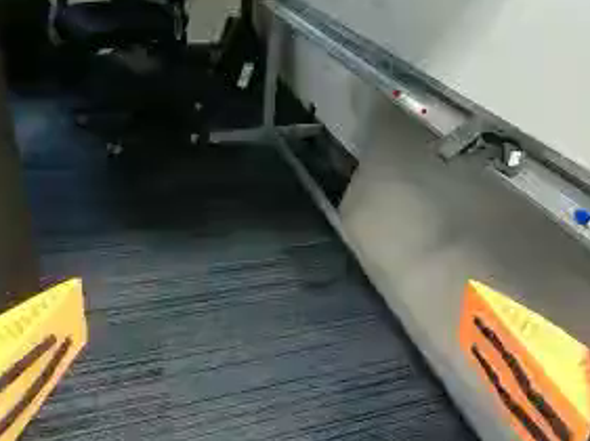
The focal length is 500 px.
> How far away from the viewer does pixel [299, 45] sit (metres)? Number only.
2.547
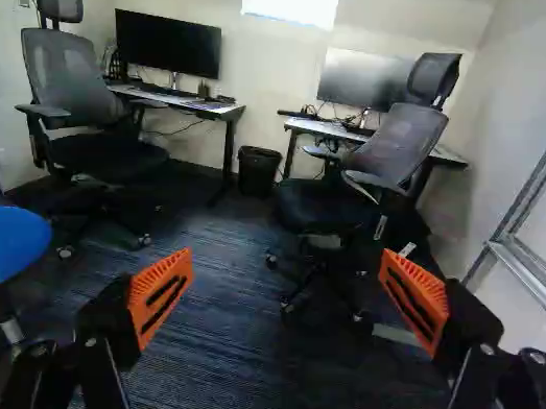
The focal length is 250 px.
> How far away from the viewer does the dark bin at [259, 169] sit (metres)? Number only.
2.178
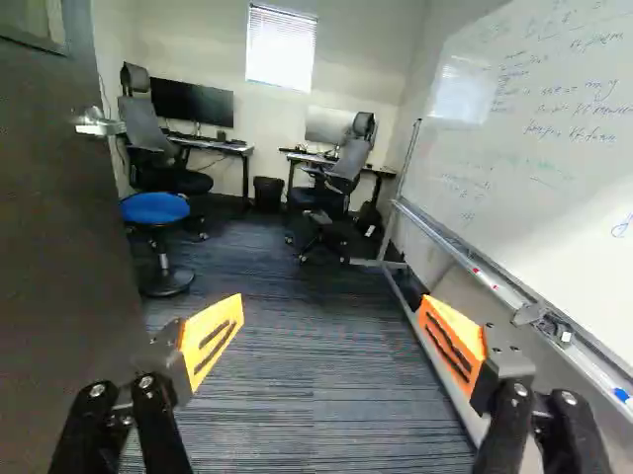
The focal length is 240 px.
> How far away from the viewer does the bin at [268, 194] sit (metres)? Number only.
2.932
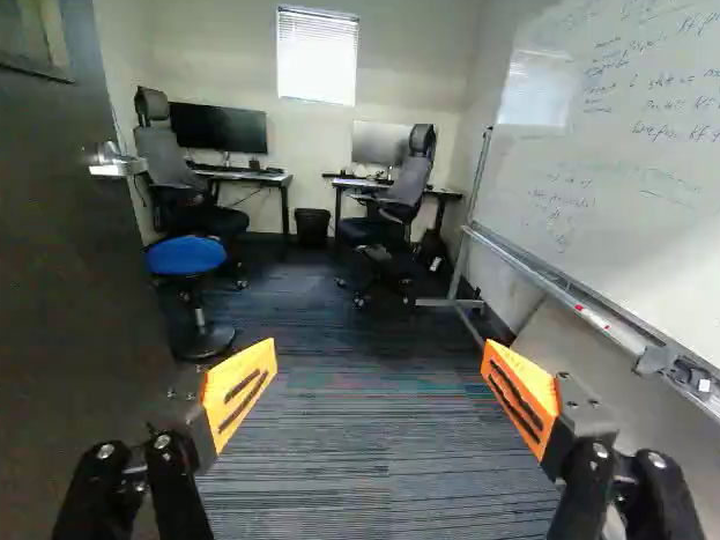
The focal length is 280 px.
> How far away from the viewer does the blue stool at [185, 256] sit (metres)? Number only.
1.267
